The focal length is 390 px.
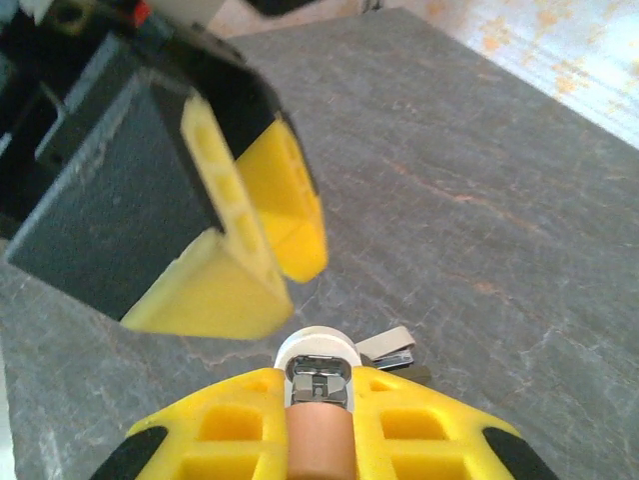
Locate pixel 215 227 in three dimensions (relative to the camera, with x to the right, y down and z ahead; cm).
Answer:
(-2.4, -0.2, 8.5)

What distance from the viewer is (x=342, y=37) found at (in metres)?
0.648

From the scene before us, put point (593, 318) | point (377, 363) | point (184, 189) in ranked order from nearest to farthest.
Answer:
1. point (184, 189)
2. point (377, 363)
3. point (593, 318)

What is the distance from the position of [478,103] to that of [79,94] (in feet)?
1.815

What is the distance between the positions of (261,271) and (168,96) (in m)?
0.045

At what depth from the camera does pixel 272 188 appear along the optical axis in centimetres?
15.7

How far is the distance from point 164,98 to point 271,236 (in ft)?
0.275

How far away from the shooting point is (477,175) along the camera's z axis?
444 mm

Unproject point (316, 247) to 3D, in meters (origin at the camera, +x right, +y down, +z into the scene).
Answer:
(-0.003, 0.004, 0.156)

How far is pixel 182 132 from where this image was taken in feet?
0.279

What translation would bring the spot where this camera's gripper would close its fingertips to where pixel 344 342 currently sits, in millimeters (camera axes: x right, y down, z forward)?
(6, -4, 23)

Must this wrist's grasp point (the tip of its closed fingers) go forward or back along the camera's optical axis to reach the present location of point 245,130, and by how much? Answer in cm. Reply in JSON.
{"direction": "forward", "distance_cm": 6.2}

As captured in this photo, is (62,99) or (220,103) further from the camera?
(220,103)

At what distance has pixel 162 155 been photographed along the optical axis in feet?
0.268

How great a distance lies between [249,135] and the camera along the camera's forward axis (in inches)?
6.11

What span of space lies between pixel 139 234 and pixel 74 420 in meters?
0.242

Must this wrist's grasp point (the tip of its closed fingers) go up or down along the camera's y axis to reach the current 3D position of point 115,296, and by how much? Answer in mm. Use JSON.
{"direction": "up", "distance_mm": 21}

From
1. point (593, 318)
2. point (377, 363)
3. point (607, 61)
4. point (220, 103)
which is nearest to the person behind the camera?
point (220, 103)

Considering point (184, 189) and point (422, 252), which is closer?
point (184, 189)

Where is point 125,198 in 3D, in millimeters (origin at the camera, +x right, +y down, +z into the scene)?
(-43, -8, 85)

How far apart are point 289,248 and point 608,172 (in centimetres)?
47.8

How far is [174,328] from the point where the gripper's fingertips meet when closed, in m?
0.040

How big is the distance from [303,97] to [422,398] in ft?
1.644

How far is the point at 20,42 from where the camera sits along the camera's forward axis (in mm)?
90

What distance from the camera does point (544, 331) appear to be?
1.057 ft

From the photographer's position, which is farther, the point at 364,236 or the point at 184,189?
the point at 364,236

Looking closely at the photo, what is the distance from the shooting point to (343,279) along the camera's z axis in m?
0.341
